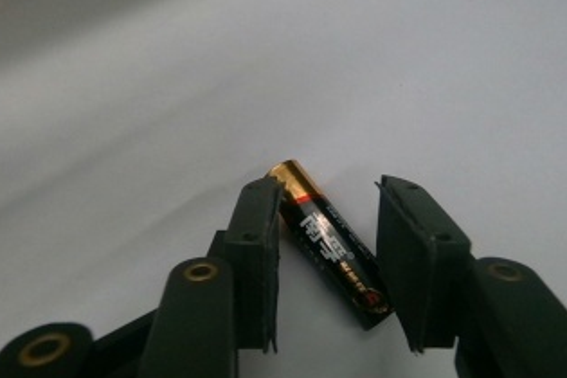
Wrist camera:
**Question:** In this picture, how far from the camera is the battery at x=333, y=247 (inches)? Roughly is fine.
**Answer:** Approximately 4 inches.

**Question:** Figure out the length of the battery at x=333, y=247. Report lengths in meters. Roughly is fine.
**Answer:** I make the battery at x=333, y=247 about 0.05 meters.

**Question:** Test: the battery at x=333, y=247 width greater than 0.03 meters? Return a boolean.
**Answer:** false

